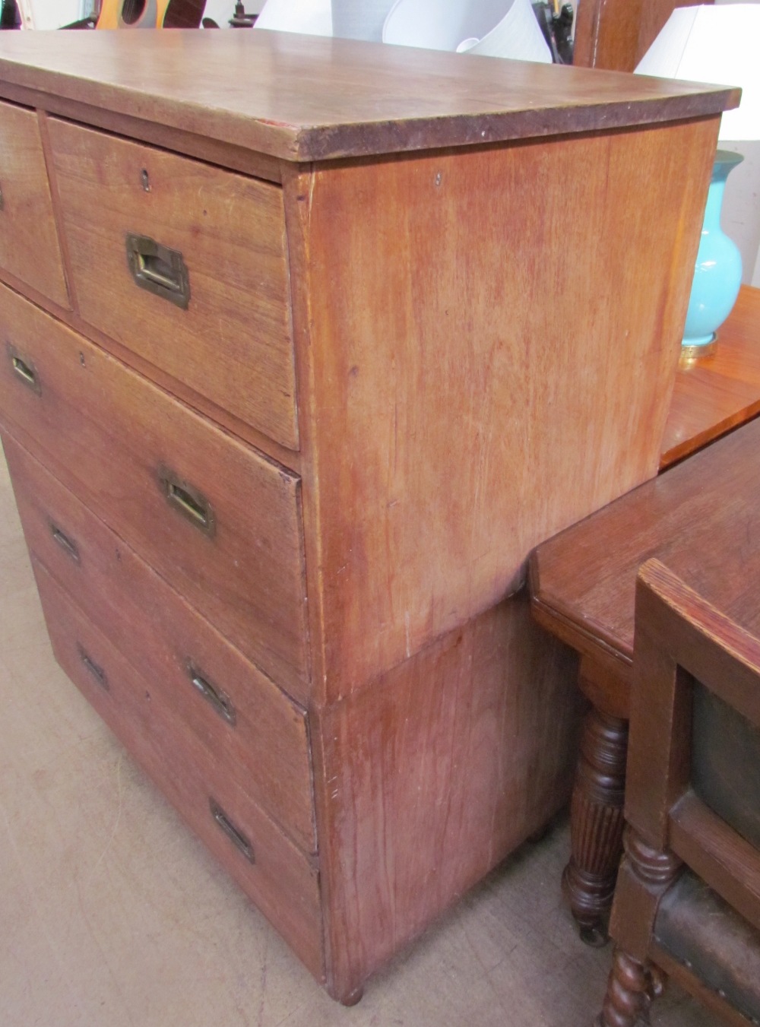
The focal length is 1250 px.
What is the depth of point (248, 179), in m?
1.157
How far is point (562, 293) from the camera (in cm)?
134.9
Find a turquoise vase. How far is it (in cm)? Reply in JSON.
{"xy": [714, 265], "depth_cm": 173.7}
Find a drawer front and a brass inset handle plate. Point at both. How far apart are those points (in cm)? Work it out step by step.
Drawer front: pixel (188, 778), depth ≈ 181.4 cm
Brass inset handle plate: pixel (158, 269), depth ≈ 133.6 cm
Offset across the image ≈ 64.3 cm
Depth offset = 181.4 − 133.6 = 47.8 cm
Straight-line distance = √(offset across the image² + depth offset²) = √(64.3² + 47.8²) = 80.1 cm
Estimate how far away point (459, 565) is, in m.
1.412
